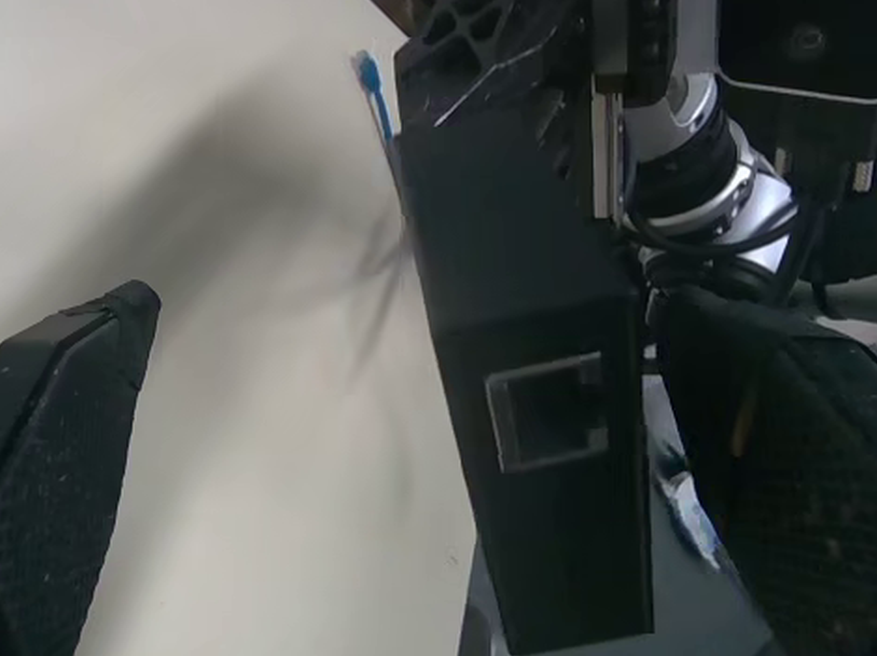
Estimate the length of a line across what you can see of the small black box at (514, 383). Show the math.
Actual size ≈ 2.0 cm
Edges: (447, 398), (639, 356)
Apparent size = √((639 − 447)² + (398 − 356)²) = 197 px
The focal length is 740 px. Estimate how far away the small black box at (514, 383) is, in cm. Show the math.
Depth = focal length × actual size ÷ apparent size = 740 × 2.0 ÷ 197 = 7.5 cm
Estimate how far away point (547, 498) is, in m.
0.079
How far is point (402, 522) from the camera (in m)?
0.262
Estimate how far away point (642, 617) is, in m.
0.086
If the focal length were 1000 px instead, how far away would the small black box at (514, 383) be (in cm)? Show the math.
Depth = focal length × actual size ÷ apparent size = 1000 × 2.0 ÷ 197 = 10.2 cm
